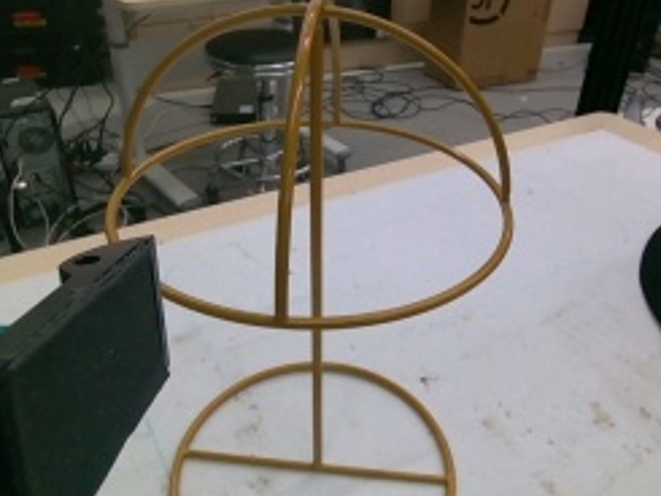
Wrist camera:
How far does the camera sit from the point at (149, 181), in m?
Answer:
Roughly 1.777m from the viewpoint.
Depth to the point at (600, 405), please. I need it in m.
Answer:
Roughly 0.371m.
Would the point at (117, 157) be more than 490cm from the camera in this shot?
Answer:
no
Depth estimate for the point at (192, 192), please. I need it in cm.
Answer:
Around 170.0cm.
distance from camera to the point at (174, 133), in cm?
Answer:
It's roughly 219.3cm from the lens.
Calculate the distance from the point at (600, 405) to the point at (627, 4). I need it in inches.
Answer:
Just about 53.7in.
